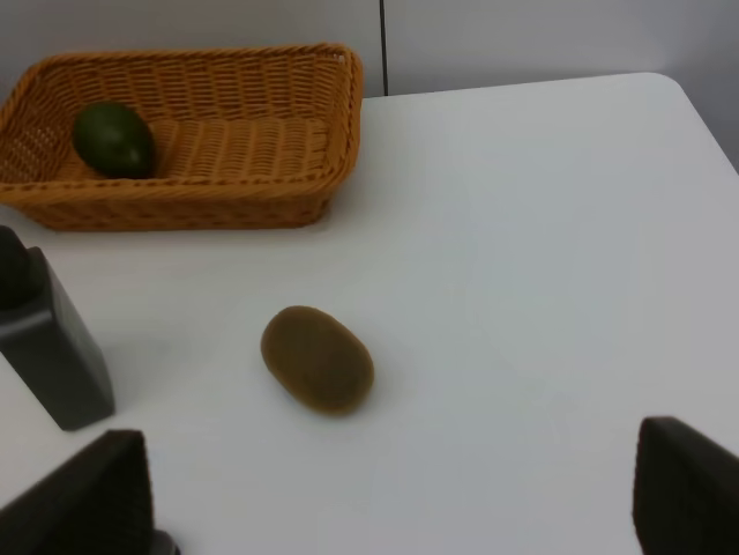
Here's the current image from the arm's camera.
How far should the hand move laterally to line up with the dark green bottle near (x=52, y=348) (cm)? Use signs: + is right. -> -17.6
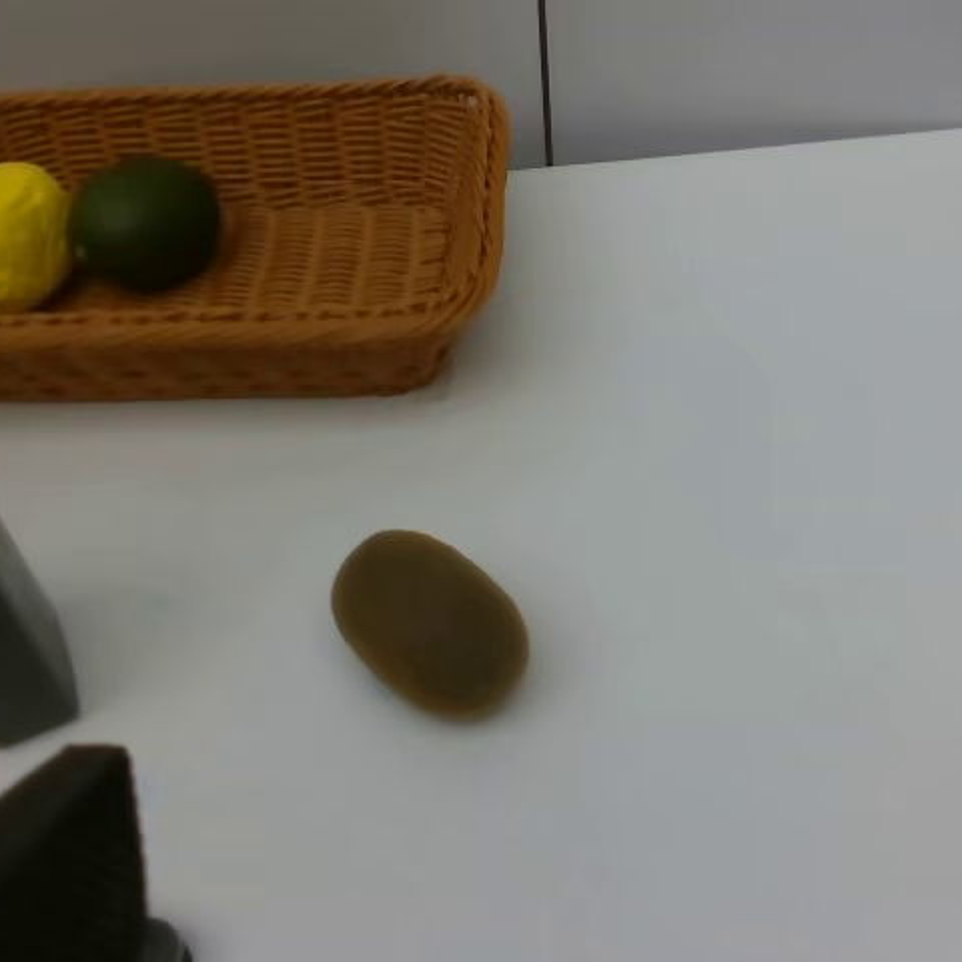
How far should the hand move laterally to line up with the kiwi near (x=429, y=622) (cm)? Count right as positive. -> -3.4
